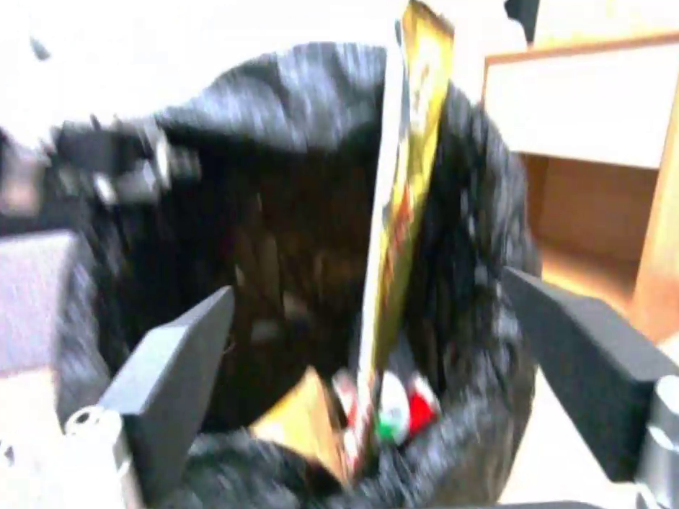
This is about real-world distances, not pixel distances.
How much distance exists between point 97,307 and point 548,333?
0.798ft

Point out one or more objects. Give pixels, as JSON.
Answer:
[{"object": "gold snack wrapper", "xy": [403, 197]}]

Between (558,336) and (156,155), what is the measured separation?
252 millimetres

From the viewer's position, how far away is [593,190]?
3.045 feet

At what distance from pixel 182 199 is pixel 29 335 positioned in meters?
0.54

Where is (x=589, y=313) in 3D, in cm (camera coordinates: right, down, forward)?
(6.6, 1.2, 9.3)

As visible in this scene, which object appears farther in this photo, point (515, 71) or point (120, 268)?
point (515, 71)

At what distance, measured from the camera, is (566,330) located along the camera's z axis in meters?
0.10

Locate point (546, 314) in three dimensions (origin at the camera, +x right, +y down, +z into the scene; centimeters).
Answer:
(6.1, 1.3, 10.5)

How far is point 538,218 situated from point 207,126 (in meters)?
1.04

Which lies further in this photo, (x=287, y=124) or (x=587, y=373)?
(x=287, y=124)

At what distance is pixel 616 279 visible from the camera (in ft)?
2.53

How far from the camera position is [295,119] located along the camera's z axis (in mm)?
273

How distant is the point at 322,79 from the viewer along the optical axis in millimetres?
276

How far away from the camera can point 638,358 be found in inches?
3.08

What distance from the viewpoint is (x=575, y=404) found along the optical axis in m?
0.09

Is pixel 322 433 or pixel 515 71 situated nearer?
pixel 322 433

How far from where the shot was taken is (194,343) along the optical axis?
0.321ft
